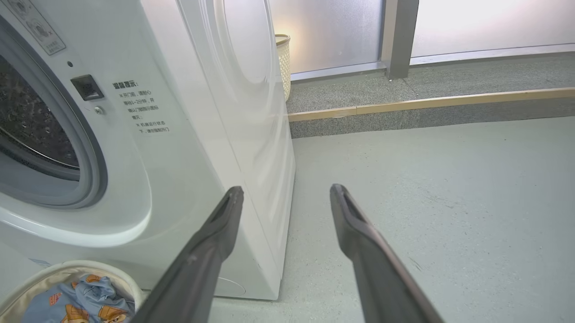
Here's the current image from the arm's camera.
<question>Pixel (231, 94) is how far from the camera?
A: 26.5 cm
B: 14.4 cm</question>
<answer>A: 26.5 cm</answer>
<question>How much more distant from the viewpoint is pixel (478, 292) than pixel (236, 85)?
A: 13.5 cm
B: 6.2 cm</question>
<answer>A: 13.5 cm</answer>
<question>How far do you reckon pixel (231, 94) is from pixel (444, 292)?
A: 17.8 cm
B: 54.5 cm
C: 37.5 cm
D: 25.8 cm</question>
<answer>B: 54.5 cm</answer>
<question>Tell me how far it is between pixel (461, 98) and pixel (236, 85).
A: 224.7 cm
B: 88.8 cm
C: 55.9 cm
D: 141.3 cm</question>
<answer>B: 88.8 cm</answer>
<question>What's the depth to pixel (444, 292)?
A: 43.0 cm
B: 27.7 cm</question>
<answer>A: 43.0 cm</answer>
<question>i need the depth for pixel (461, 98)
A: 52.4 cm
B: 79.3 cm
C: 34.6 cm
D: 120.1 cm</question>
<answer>B: 79.3 cm</answer>
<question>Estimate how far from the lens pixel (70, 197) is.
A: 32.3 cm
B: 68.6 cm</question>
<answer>A: 32.3 cm</answer>
